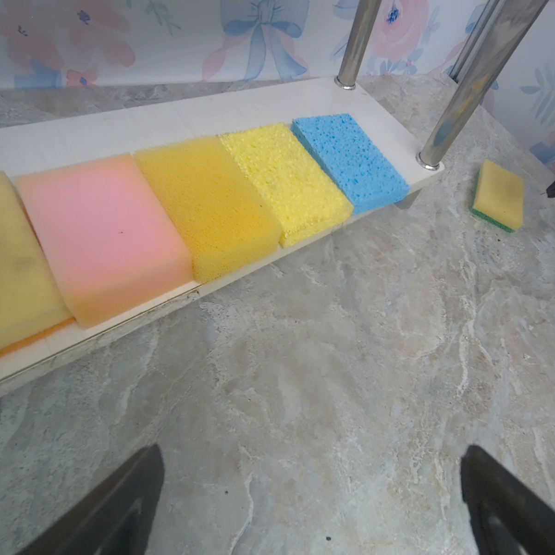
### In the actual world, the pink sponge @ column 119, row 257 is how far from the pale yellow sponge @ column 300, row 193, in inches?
About 5.9 inches.

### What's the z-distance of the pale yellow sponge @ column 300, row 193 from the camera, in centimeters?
About 27.4 centimeters.

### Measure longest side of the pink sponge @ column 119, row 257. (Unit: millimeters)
About 103 millimeters.

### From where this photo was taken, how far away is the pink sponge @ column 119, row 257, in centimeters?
About 18.9 centimeters.

